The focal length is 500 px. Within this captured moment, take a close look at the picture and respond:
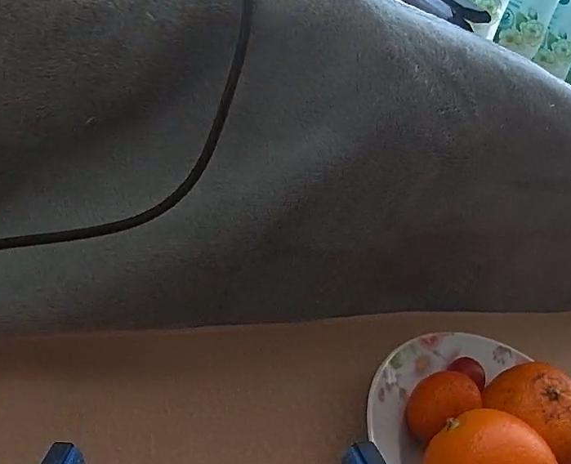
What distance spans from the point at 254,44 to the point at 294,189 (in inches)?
2.47

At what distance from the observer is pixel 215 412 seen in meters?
0.23

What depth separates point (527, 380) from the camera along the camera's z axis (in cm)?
24.1

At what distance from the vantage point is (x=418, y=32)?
215mm

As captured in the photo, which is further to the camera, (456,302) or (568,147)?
(456,302)

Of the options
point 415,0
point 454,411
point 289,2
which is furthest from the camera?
point 415,0

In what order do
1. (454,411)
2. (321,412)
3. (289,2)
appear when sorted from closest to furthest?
(289,2), (454,411), (321,412)

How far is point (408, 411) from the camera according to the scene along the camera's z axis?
0.798 ft

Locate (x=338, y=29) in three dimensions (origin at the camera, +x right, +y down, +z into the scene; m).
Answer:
(0.024, -0.086, 0.202)

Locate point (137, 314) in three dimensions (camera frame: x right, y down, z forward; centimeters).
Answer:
(-7.0, 3.8, 22.7)

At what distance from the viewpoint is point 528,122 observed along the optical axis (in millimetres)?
253

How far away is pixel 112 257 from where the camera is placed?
0.20m

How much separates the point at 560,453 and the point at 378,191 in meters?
0.16

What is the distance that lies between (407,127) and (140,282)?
5.39 inches

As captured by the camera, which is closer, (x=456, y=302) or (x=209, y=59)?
(x=209, y=59)

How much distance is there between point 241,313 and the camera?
0.834 feet

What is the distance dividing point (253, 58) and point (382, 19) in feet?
0.20

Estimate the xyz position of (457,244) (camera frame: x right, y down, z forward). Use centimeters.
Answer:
(10.3, 0.5, 29.1)

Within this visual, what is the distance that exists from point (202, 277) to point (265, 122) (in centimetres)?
7.4

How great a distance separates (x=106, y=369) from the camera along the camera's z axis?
0.749ft

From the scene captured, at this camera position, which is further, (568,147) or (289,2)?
(568,147)

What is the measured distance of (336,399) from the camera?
0.26 metres

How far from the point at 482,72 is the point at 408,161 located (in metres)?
0.06
